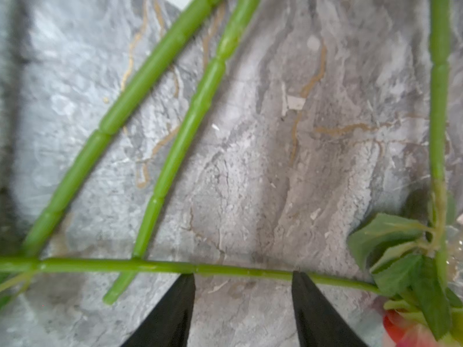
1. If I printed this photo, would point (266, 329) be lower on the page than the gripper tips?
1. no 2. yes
2
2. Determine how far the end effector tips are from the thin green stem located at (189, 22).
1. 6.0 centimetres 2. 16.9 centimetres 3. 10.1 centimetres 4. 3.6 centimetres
3
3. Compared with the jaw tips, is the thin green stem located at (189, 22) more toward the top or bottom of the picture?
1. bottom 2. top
2
